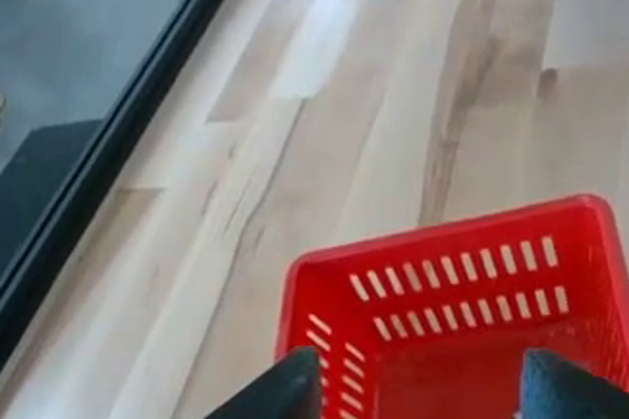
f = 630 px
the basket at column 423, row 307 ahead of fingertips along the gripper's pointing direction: 12.2 centimetres
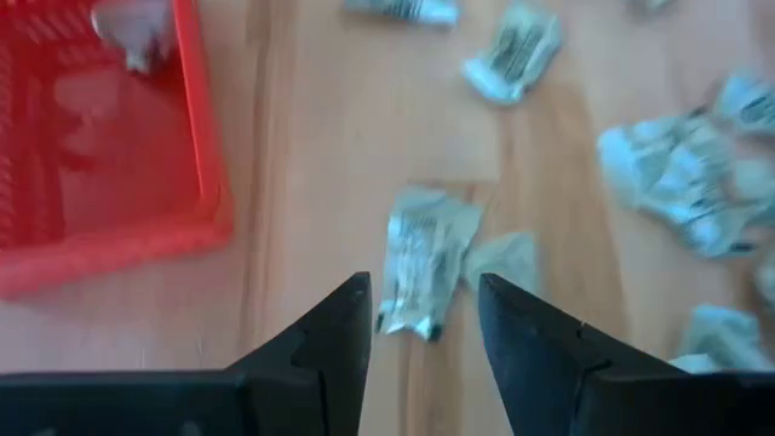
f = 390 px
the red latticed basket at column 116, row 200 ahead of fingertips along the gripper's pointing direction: 4.4 centimetres
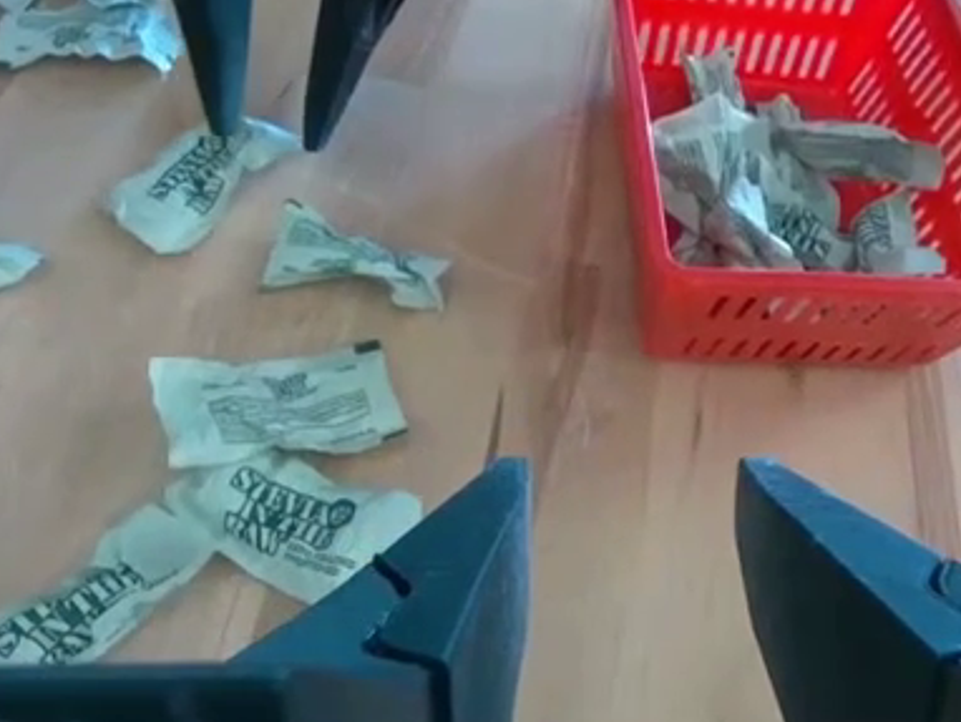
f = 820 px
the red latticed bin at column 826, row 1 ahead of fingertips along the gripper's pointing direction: 21.9 centimetres
